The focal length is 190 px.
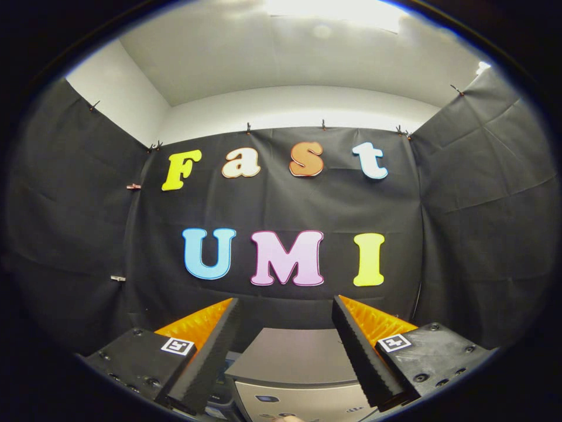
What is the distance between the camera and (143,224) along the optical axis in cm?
104.0

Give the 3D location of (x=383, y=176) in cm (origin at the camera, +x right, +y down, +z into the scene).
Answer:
(59.4, -23.5, 98.7)

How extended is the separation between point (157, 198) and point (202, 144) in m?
0.539

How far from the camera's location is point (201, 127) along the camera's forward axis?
1.980 meters

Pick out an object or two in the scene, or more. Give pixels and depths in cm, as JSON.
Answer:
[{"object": "grey boxy washing machine", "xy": [293, 357], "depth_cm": 31.3}]

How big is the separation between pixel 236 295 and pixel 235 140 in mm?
1077

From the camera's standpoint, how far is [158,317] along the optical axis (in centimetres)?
80.8

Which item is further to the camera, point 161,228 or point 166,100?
point 166,100

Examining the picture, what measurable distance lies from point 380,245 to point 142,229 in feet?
4.685

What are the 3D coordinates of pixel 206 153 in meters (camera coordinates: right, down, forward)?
(-0.508, -0.453, 1.185)

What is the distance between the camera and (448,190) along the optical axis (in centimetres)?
71.2

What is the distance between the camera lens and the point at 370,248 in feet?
2.772

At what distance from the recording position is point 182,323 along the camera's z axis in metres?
0.088

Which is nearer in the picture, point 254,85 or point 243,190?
point 243,190

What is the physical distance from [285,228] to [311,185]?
0.298 meters

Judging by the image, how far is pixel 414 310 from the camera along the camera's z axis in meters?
0.684

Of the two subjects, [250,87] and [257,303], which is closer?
[257,303]

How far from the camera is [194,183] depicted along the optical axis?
1.100 meters
